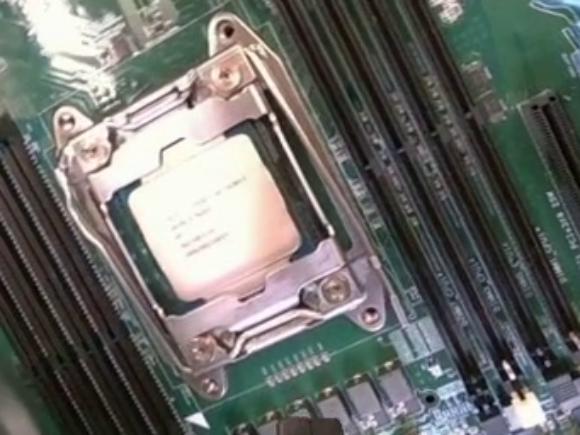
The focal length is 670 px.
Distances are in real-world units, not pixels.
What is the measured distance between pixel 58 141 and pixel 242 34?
65 millimetres

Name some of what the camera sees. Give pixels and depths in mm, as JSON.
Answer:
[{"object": "socket", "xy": [220, 226], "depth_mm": 196}]

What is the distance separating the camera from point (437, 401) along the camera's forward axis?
205mm

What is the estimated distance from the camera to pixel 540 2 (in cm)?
18.6

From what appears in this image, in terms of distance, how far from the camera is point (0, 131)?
0.646 feet

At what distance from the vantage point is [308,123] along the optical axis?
0.643ft

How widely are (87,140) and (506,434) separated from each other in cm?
14.7

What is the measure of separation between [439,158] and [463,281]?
0.036 meters

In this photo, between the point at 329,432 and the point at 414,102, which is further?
the point at 414,102

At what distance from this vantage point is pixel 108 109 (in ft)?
0.666

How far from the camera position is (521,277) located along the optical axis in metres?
0.195

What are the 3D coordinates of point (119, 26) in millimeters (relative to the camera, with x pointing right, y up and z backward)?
(-51, 57, -199)

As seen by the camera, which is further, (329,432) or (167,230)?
(167,230)

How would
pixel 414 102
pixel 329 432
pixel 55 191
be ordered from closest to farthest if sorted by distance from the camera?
1. pixel 329 432
2. pixel 414 102
3. pixel 55 191

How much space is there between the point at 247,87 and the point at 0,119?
0.251 ft

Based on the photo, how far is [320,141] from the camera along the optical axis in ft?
0.645

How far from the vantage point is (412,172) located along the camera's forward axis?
0.191m

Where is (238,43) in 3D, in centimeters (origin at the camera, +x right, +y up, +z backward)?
(-1.5, 5.0, -19.5)
